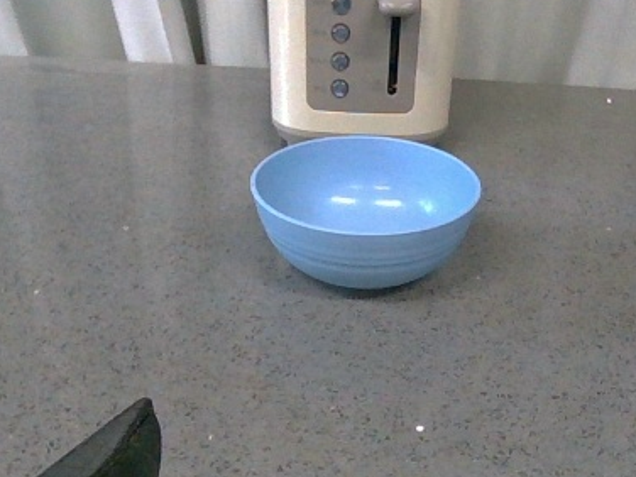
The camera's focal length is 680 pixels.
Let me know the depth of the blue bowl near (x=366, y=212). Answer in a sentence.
It's roughly 0.456 m from the lens.

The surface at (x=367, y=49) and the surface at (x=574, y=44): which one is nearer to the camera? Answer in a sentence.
I'd say the surface at (x=367, y=49).

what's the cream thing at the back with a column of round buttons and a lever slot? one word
Toaster

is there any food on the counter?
No, there's no food on the counter.

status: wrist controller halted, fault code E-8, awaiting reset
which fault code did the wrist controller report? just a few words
Fault code E-8

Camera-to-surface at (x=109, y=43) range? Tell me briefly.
About 0.849 m.

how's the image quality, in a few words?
A bit soft, evenly lit

